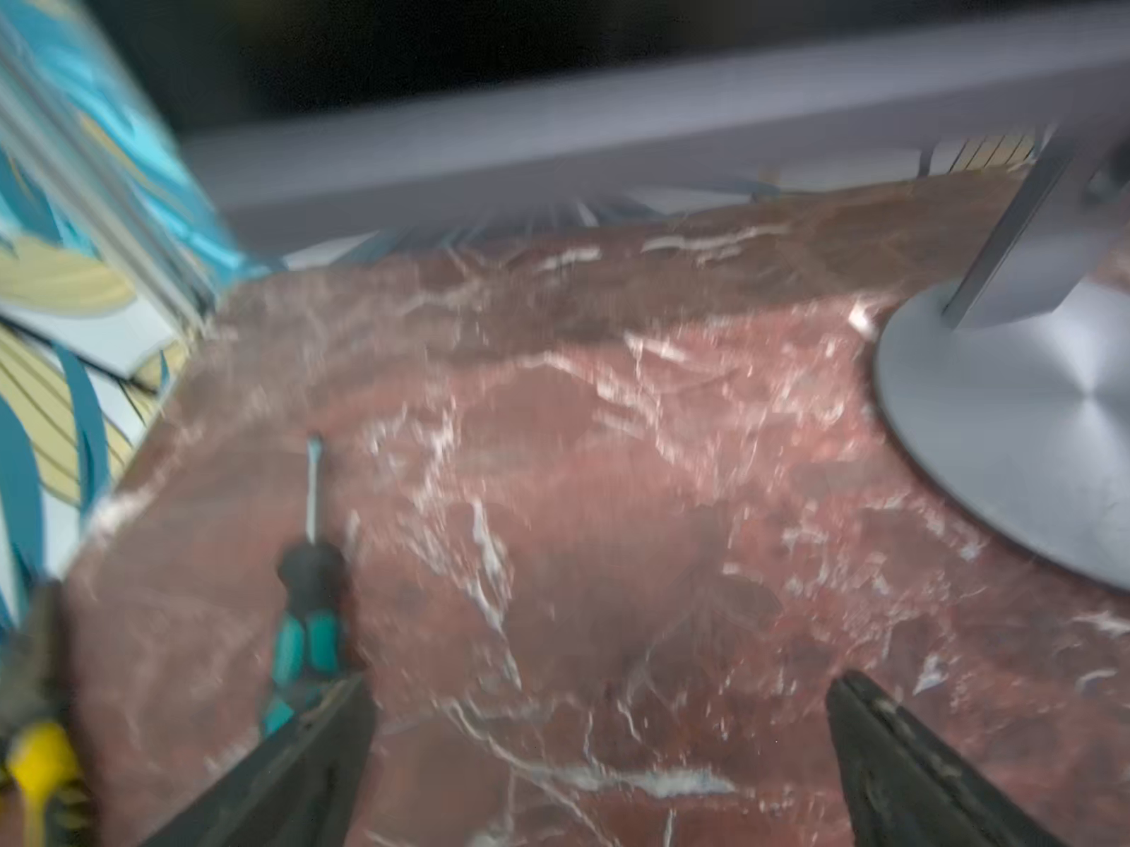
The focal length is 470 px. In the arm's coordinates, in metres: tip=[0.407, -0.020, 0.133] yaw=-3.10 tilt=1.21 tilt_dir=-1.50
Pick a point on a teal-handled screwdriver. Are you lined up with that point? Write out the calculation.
Teal-handled screwdriver: pixel (310, 651)
Where the gripper would land if lowered vertically: (618, 775)
Gap right in the picture ~ -0.120 m
Gap up in the picture ~ 0.036 m
Picture right, in the arm's axes = (cos(yaw), sin(yaw)) = (cos(-3.10), sin(-3.10)) = (-0.999, -0.042)
Picture up, in the arm's axes = (-sin(yaw), cos(yaw)) = (0.042, -0.999)
Move = gap right * picture right + gap up * picture up = -0.120 * (-0.999, -0.042) + 0.036 * (0.042, -0.999) = (0.121, -0.031) m
Goal = tip + move = (0.407, -0.020) + (0.121, -0.031) = (0.528, -0.051) m
Distance to move = sqrt(0.121**2 + (-0.031)**2) = 0.125 m
Lined up (within 0.02 m)? 0.125 >= 0.02, so no
